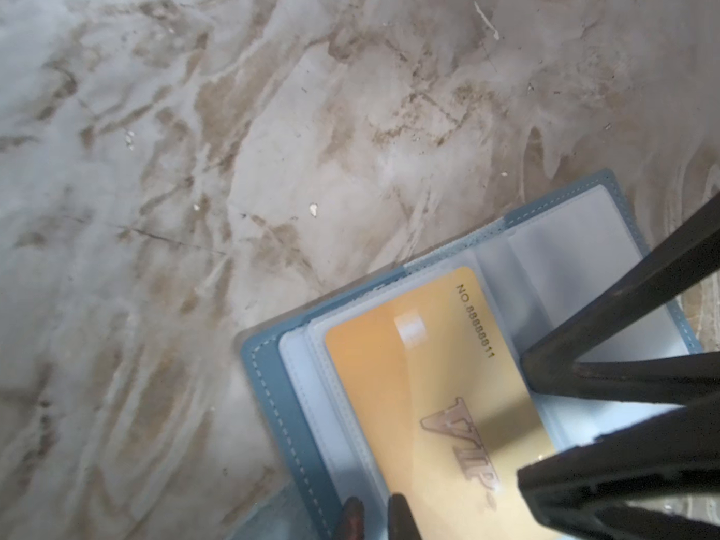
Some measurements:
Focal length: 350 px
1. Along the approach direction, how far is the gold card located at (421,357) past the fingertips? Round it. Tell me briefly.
Estimated 0.03 m.
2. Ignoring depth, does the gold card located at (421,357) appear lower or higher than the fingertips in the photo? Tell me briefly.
The gold card located at (421,357) is higher in the photo.
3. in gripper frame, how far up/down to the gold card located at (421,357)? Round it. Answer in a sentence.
Move the gripper 0.03 m up.
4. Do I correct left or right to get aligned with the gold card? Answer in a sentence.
Pretty sure it's right.
